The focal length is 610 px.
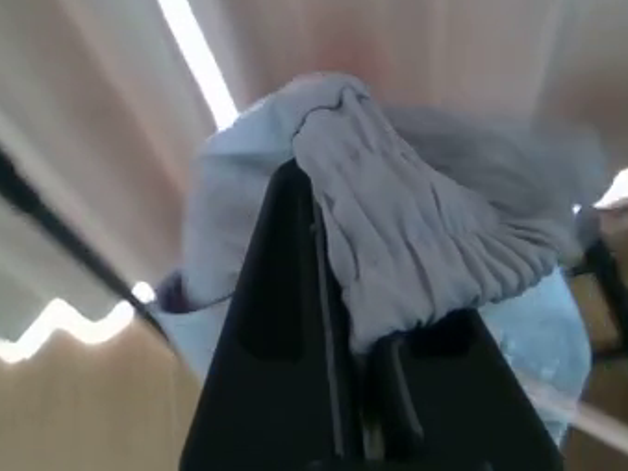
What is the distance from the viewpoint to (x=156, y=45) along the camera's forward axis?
602 mm

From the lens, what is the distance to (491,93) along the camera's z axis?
82.2 cm

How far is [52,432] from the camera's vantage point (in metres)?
1.209

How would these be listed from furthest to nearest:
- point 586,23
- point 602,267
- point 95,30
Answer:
1. point 602,267
2. point 586,23
3. point 95,30

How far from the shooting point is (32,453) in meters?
1.198

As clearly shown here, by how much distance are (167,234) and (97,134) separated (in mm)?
286

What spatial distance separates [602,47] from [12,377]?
1.256 meters

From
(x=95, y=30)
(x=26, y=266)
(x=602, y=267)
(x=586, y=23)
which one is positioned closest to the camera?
(x=95, y=30)

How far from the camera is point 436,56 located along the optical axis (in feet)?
2.499

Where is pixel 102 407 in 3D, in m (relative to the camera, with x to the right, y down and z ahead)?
(-0.428, 0.344, 1.214)

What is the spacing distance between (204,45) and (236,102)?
10.3 centimetres

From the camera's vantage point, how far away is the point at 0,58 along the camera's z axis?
587mm

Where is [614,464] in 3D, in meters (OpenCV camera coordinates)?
(0.500, 0.381, 1.048)

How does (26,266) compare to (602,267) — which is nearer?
(26,266)

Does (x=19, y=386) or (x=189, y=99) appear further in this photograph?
(x=19, y=386)

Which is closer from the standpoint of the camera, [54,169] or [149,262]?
[54,169]

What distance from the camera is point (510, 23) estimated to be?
704 mm

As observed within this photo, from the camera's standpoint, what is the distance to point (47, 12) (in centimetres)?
59.7

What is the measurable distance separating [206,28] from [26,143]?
264 mm

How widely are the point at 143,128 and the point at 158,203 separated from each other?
0.172 m

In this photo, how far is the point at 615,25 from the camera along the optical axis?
766mm

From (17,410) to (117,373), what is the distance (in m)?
0.224

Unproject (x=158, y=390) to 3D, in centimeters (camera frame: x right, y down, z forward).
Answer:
(-31.4, 30.8, 121.0)
